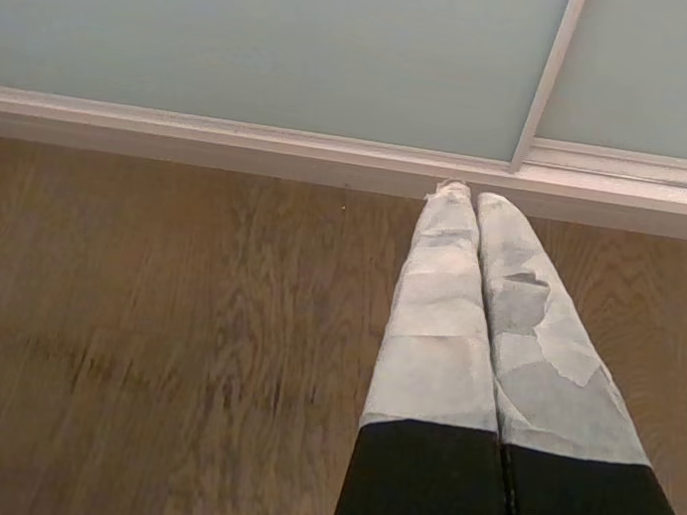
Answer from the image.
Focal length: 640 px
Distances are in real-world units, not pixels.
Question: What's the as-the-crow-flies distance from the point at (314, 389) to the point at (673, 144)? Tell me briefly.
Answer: They're about 18.5 inches apart.

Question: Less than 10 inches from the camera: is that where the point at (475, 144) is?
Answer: no

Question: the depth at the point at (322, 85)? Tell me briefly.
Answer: Looks like 26.6 inches.

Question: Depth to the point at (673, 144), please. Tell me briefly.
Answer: Estimated at 25.4 inches.

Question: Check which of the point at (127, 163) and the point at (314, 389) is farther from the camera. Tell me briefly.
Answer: Looks like the point at (127, 163).

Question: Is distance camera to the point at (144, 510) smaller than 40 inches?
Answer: yes

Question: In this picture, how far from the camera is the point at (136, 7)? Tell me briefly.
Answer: The camera is 24.7 inches from the point at (136, 7).

